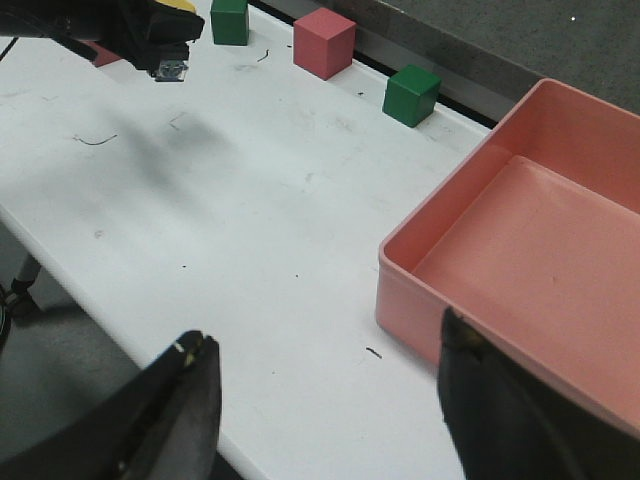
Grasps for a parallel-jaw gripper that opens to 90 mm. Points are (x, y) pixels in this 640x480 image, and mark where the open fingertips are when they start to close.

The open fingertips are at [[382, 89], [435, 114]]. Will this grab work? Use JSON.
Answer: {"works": true}

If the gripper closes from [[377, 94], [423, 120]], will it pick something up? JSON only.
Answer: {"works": true}

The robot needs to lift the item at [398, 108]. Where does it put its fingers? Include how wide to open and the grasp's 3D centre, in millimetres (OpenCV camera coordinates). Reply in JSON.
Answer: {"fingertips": [[379, 87], [440, 115]], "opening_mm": 88, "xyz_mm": [116, -160, 620]}

